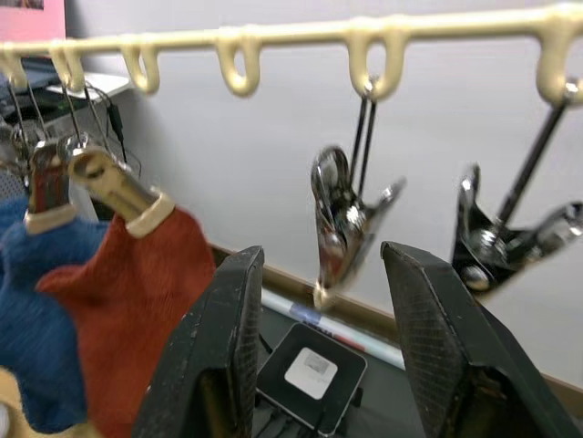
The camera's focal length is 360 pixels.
<question>Measured from the camera, is pixel [212, 370] farther than pixel [303, 400]?
[a] Yes
[b] No</question>
<answer>b</answer>
<question>What is the distance between the camera and pixel [437, 362]?
[a] 6.9 cm
[b] 23.8 cm
[c] 12.8 cm
[d] 44.0 cm</question>
<answer>a</answer>
<question>Compute the depth of pixel [455, 362] in camera coordinates.
[a] 10.3 cm
[b] 3.8 cm
[c] 17.1 cm
[d] 6.2 cm</question>
<answer>d</answer>
<question>How far is pixel [434, 307] located from pixel [212, 370]?
[a] 8.2 cm
[b] 4.4 cm</question>
<answer>b</answer>
<question>How far is it from pixel [303, 400] over to pixel [231, 339]?
[a] 774.5 cm
[b] 182.0 cm
[c] 88.2 cm
[d] 375.4 cm</question>
<answer>c</answer>
<question>Along the viewing direction, how far away is pixel [225, 322]?
[a] 6.8 cm
[b] 3.6 cm</question>
<answer>a</answer>
<question>depth from camera for pixel [231, 339]
[a] 13.1 cm
[b] 9.2 cm
[c] 6.5 cm
[d] 4.6 cm</question>
<answer>c</answer>
